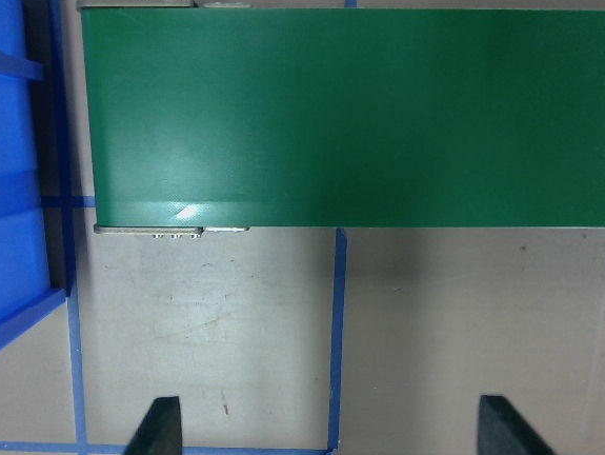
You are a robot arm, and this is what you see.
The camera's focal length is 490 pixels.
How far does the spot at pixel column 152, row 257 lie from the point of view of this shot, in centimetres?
42.9 cm
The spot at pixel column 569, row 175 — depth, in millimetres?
352 mm
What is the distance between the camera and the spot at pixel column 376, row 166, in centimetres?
34.8 cm
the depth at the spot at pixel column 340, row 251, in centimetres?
43.0 cm
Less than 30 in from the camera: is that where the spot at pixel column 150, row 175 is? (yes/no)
Yes
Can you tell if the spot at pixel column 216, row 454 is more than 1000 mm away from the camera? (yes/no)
No
